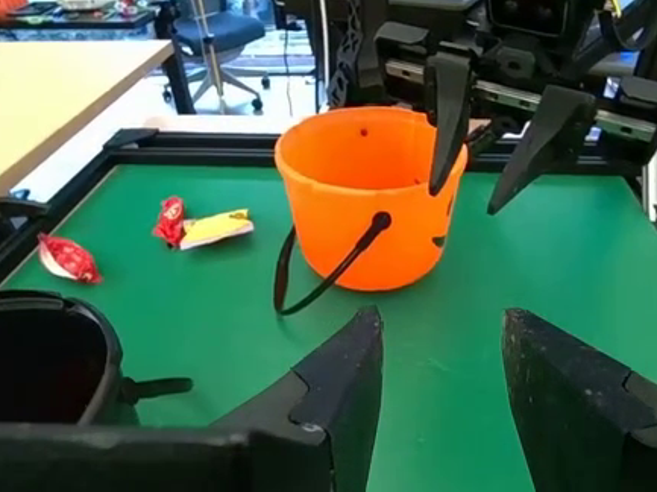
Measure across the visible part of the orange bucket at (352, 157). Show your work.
Actual size ≈ 14.4 cm
Edges: (292, 209), (451, 209)
Apparent size = 451 - 292 = 159 px
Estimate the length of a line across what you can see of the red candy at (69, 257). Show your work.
Actual size ≈ 3.9 cm
Edges: (64, 277), (74, 242)
Apparent size = sqrt((74 - 64)^2 + (277 - 242)^2) = 36 px
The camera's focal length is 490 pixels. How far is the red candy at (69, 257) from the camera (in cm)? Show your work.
Depth = focal length * actual size / apparent size = 490 * 3.9 / 36 = 53.1 cm
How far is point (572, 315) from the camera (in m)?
0.47
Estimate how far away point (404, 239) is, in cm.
43.7
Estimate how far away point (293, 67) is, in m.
3.34
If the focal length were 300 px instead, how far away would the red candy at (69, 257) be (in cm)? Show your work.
Depth = focal length * actual size / apparent size = 300 * 3.9 / 36 = 32.5 cm
